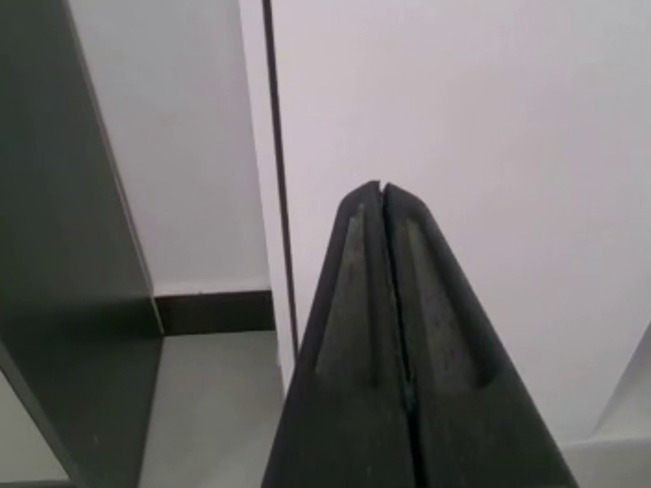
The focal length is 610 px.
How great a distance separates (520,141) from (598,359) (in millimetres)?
240

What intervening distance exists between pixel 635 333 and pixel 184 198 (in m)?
0.495

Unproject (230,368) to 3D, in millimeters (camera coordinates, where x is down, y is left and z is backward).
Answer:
(168, 128, -813)

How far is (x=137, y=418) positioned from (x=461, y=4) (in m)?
0.615

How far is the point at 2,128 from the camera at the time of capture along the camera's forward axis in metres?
0.442

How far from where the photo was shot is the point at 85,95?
600 mm

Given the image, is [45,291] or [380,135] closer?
[380,135]

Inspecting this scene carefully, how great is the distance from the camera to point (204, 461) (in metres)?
0.728

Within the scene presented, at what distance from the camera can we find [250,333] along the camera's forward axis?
0.854 meters

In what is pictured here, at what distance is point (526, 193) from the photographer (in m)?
0.371

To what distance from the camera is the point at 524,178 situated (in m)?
0.363

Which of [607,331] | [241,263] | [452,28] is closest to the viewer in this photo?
[452,28]

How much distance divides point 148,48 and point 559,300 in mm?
445

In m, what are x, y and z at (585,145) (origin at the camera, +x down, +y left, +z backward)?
(-0.058, -0.153, -0.349)

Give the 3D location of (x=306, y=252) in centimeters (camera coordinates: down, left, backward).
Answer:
(0.5, 1.3, -39.5)

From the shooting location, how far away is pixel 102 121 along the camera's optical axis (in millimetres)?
638

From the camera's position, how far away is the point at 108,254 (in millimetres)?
649

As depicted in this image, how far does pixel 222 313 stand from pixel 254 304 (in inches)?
1.83

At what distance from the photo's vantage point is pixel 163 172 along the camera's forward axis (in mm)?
688

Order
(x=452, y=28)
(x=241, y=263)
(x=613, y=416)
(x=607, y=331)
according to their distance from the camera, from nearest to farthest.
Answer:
(x=452, y=28) < (x=607, y=331) < (x=613, y=416) < (x=241, y=263)

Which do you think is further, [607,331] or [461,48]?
[607,331]

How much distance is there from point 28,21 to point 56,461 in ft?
1.244

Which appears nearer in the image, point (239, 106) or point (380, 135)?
point (380, 135)
